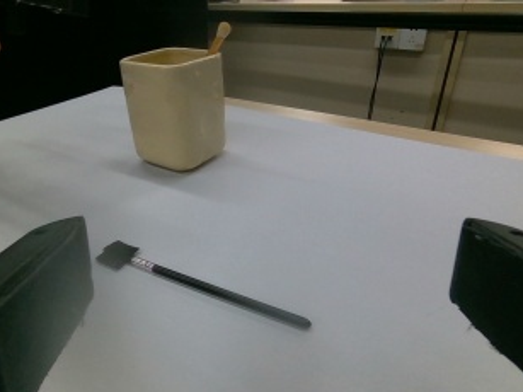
Is the width of the cream square ceramic cup at (169, 75) above 200 millimetres?
Answer:
nope
In this picture, how far from the camera is the cream square ceramic cup at (169, 75)? [mm]
Answer:
about 333 millimetres
